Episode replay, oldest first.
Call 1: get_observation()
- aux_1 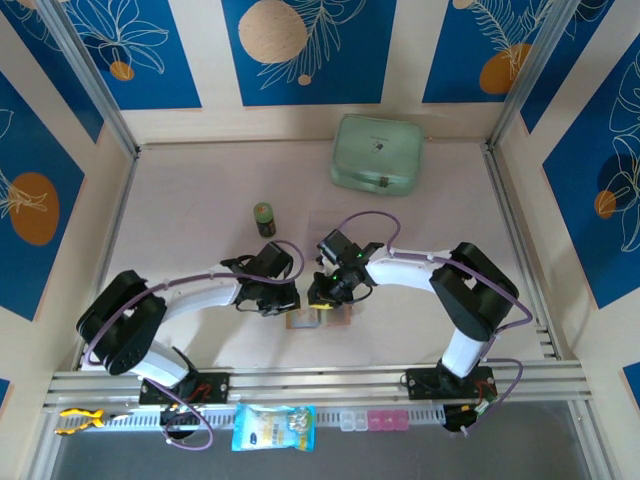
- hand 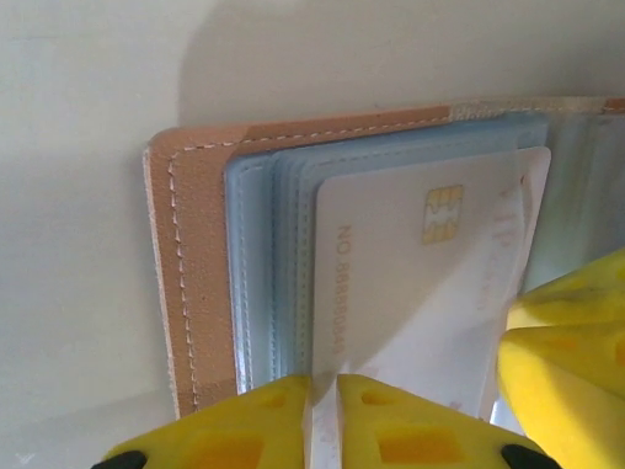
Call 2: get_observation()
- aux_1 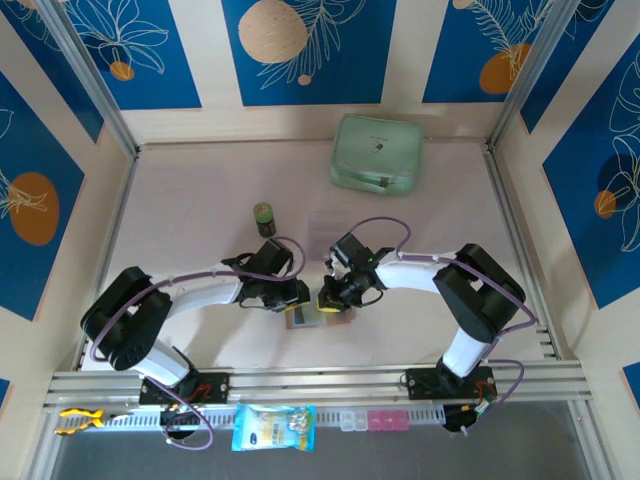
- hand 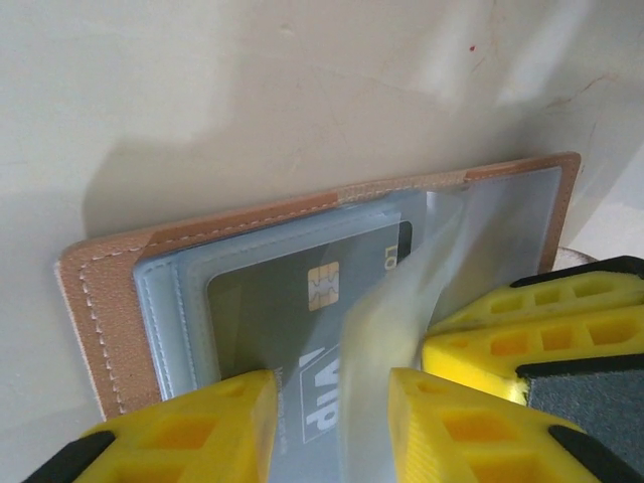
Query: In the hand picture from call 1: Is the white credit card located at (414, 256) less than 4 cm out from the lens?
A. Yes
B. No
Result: B.
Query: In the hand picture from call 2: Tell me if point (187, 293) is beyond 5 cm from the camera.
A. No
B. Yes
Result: B.
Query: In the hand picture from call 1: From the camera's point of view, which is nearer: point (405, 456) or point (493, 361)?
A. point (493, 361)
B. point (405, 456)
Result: B.
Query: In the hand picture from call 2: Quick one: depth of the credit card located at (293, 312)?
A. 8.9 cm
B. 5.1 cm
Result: A.
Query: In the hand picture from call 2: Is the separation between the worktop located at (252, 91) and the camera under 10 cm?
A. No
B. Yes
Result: B.
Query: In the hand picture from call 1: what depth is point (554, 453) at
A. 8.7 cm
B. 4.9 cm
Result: A.
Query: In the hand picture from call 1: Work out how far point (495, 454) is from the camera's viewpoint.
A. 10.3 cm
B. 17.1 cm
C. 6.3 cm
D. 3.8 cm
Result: C.
